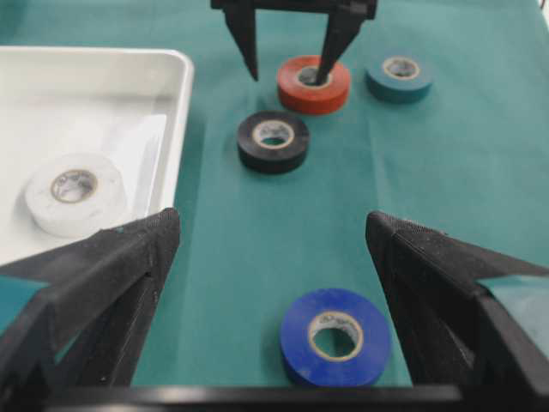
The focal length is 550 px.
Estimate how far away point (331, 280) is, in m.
0.420
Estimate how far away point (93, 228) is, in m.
0.437
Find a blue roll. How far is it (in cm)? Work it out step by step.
Location: (321, 309)
Edge pixels: (280, 337), (389, 337)
Span in pixels = 389 - 280 = 109 px
Actual span ~ 7.5 cm
Depth = focal length * actual span / span in pixels = 550 * 7.5 / 109 = 37.8 cm
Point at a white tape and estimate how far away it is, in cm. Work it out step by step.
Location: (75, 196)
Edge pixels: (33, 214), (121, 176)
Span in pixels = sqrt((121 - 33)**2 + (214 - 176)**2) = 96 px
Actual span ~ 7.5 cm
Depth = focal length * actual span / span in pixels = 550 * 7.5 / 96 = 43.0 cm
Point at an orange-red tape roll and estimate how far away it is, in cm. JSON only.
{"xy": [322, 99], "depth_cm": 53.2}
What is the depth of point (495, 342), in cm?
9.0
